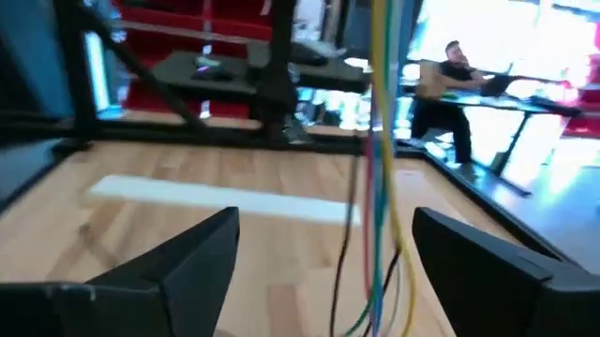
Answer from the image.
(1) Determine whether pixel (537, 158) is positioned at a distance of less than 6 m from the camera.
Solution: yes
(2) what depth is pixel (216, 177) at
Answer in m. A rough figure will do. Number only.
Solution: 0.53
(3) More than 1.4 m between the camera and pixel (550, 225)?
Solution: yes
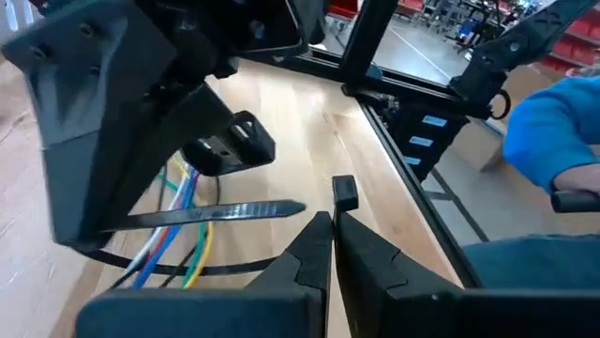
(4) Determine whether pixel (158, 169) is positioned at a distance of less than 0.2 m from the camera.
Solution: yes
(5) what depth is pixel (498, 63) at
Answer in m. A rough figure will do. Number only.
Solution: 0.51
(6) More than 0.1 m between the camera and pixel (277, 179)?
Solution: yes
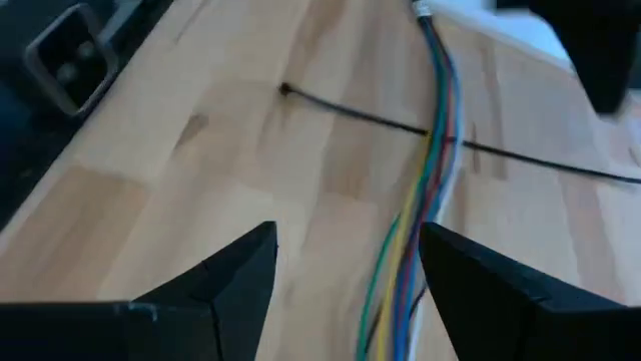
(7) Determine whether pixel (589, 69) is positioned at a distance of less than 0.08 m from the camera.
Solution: no
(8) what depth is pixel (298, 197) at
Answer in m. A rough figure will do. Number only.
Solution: 0.19
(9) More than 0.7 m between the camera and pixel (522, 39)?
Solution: no
